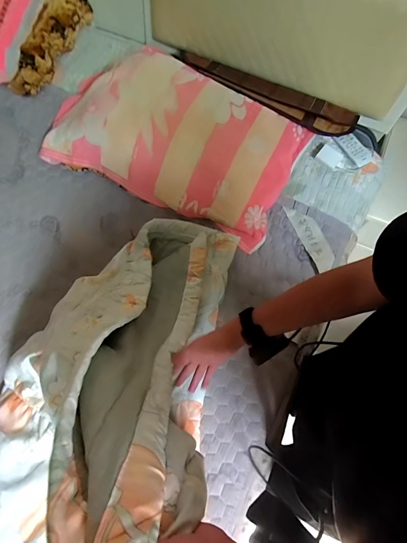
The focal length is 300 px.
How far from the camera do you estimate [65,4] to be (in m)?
0.868

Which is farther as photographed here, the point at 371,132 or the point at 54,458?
the point at 371,132

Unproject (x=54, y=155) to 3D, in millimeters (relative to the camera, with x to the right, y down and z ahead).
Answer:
(-384, -299, 770)

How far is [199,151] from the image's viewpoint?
2.590 feet

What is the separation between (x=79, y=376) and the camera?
11.04 inches

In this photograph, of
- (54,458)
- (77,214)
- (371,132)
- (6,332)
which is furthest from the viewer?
(371,132)

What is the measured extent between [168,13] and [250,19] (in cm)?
23.5

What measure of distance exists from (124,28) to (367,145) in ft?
2.760

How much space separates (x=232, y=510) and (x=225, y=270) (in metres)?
0.490

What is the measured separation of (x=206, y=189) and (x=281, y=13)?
0.431m

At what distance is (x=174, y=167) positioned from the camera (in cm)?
80.1

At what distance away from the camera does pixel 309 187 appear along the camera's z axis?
789mm

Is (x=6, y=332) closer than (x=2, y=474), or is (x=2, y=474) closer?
(x=2, y=474)

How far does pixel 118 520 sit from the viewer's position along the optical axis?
0.190 m

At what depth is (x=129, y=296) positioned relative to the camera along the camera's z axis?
0.566 metres

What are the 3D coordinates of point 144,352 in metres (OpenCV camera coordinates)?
(-0.090, 0.123, 0.455)

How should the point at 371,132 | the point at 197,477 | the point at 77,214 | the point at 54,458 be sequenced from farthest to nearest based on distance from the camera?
the point at 371,132 > the point at 77,214 > the point at 197,477 > the point at 54,458

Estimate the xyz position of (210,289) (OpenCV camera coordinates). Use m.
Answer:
(0.017, 0.041, 0.691)

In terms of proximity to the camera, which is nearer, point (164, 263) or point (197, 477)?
point (197, 477)

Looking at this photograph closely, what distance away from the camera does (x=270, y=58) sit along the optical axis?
80.0cm

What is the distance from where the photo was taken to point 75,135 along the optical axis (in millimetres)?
750

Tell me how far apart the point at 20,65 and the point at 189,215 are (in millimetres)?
644

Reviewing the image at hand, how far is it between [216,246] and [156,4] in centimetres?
68.6
